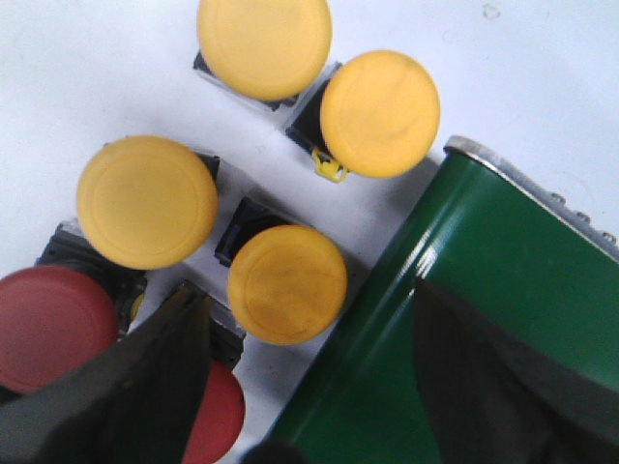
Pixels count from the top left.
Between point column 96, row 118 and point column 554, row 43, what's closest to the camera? Point column 96, row 118
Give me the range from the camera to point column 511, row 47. 22.9 cm
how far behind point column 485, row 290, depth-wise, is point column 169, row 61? 3.3 cm
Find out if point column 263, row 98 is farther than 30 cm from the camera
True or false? False
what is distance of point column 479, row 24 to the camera 22.4 cm
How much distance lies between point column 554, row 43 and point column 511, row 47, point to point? 2.4 cm
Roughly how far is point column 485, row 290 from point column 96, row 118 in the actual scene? 16.7 cm
